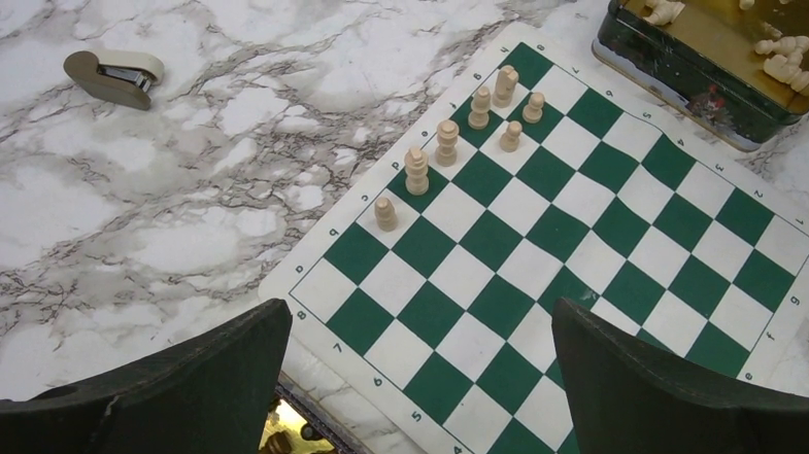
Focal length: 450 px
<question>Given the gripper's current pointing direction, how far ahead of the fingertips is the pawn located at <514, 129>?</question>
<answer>Approx. 21.4 centimeters.</answer>
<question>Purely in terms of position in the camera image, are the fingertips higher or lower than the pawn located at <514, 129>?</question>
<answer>Lower.</answer>
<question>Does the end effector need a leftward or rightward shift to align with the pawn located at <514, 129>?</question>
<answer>Right.</answer>
